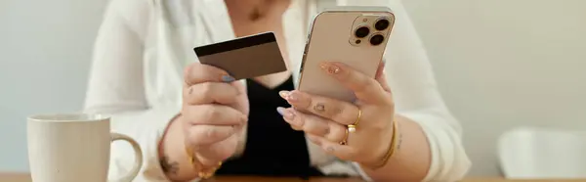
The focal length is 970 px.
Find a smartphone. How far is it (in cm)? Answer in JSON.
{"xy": [344, 47], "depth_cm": 95.3}
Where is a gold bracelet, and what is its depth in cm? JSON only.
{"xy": [391, 147], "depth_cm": 110.0}
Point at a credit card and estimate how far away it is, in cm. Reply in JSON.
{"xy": [244, 56], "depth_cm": 97.6}
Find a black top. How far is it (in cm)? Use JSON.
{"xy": [271, 139], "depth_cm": 128.4}
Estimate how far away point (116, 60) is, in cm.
129.5
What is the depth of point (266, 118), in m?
1.280
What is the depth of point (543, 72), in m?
1.558
